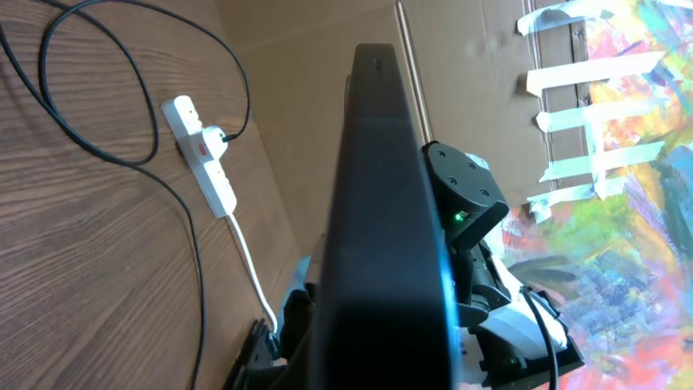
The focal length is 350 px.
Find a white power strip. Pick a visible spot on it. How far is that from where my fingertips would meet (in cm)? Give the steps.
Where the fingertips would meet: pixel (344, 320), depth ≈ 9.5 cm
White power strip: pixel (203, 146), depth ≈ 53.4 cm
Forward = object depth - fingertip depth = 53.4 - 9.5 = 43.9 cm
Right of the fingertips ≈ -21.9 cm
Down from the fingertips ≈ -10.8 cm
Total distance = sqrt(forward^2 + right^2 + down^2) = sqrt(43.9^2 + (-21.9)^2 + (-10.8)^2) = 50.2 cm
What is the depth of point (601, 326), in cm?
105.9
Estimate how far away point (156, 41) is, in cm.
55.5
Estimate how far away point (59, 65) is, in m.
0.361
